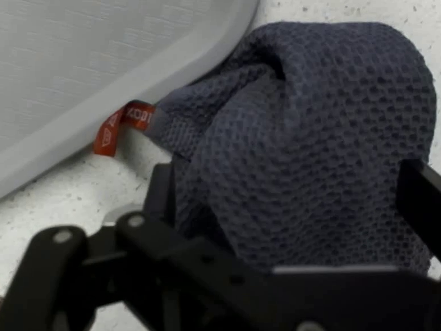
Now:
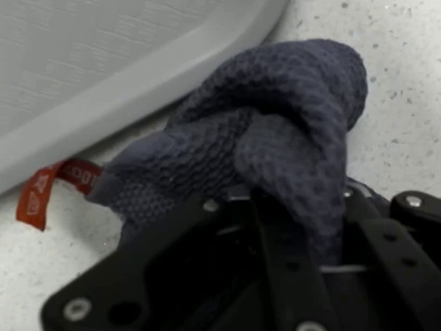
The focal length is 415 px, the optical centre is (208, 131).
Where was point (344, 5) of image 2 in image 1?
[304, 9]
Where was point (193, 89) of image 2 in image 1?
[185, 84]
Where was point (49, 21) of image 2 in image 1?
[71, 36]
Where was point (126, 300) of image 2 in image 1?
on the gripper
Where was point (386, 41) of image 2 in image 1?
hidden
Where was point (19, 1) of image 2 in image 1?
[47, 21]
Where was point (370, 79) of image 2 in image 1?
hidden
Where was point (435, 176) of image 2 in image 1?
hidden
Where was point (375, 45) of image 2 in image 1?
hidden
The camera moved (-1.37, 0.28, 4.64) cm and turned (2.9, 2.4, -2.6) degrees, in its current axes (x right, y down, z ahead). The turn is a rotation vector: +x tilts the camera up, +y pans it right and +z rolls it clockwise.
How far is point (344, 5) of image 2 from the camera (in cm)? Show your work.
Same point in image 1: (304, 9)
Lens distortion: small
With the camera's turn undone = (304, 9) rotated by (-2.9, -2.4, 2.6) degrees = (290, 36)
Parallax in x = 290 - 344 = -54 px
Pixels from centre = 290 - 208 = 82 px
Depth = (focal length * move right - pixels from centre * move ahead) / parallax = (415 * (-1.37) - 82 * 4.64) / (-54) = (-568.55 - 380.48) / (-54) = -949.03 / (-54) = 17.6 cm
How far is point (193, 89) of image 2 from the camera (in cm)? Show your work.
Same point in image 1: (185, 84)
Lens distortion: small
With the camera's turn undone = (185, 84) rotated by (-2.9, -2.4, 2.6) degrees = (169, 104)
Parallax in x = 169 - 193 = -24 px
Pixels from centre = 169 - 208 = -39 px
Depth = (focal length * move right - pixels from centre * move ahead) / parallax = (415 * (-1.37) - (-39) * 4.64) / (-24) = (-568.55 - (-180.96)) / (-24) = -387.59 / (-24) = 16.1 cm
